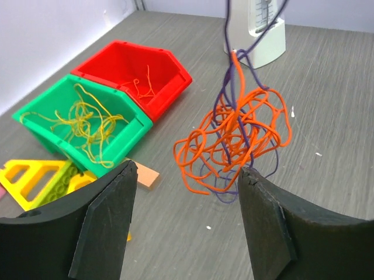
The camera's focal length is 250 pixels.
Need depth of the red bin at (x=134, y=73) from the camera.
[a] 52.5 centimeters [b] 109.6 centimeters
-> [a] 52.5 centimeters
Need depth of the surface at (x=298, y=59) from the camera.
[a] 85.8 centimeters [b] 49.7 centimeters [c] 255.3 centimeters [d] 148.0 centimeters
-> [b] 49.7 centimeters
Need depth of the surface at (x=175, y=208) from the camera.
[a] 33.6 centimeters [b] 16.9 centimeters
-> [a] 33.6 centimeters
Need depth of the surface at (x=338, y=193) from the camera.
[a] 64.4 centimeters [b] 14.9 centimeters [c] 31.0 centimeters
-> [c] 31.0 centimeters
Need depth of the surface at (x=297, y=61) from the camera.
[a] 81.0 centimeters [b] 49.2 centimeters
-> [b] 49.2 centimeters
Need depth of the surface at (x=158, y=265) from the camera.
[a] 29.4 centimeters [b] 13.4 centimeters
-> [a] 29.4 centimeters
